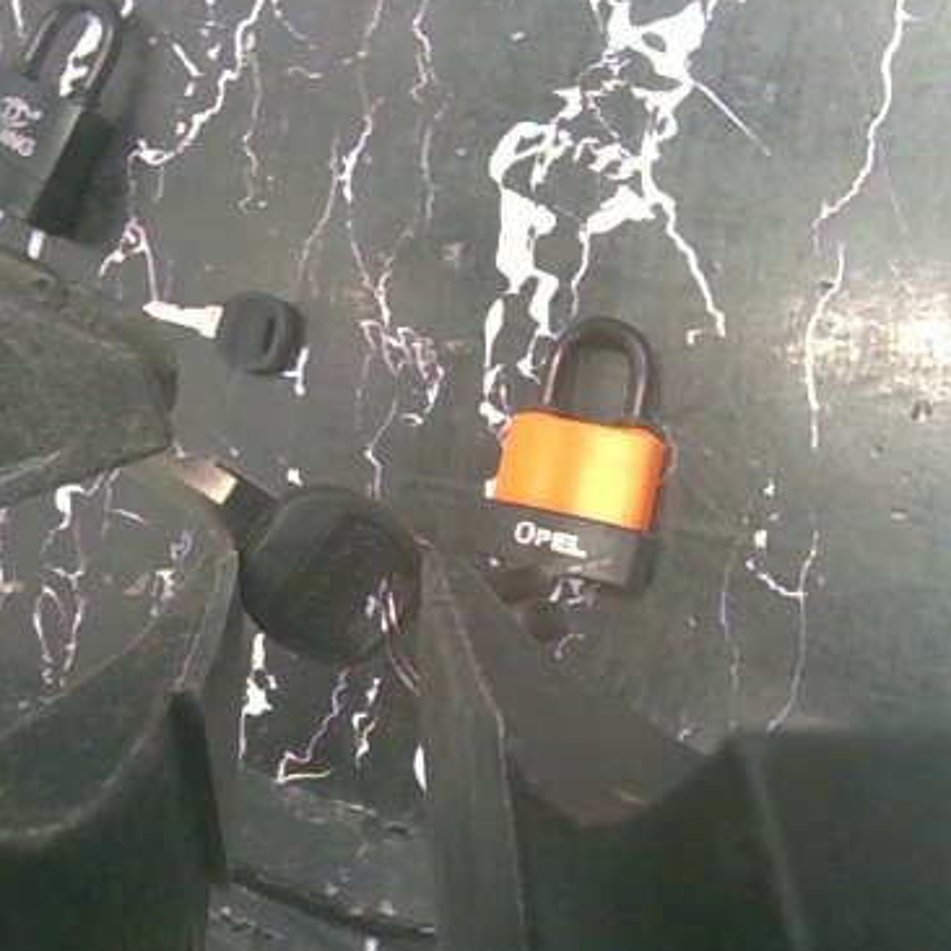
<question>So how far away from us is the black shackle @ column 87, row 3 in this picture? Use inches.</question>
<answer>16.3 in</answer>
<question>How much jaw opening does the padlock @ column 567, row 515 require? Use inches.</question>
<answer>1.7 in</answer>
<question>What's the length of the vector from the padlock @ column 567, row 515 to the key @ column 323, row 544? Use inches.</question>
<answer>6.4 in</answer>
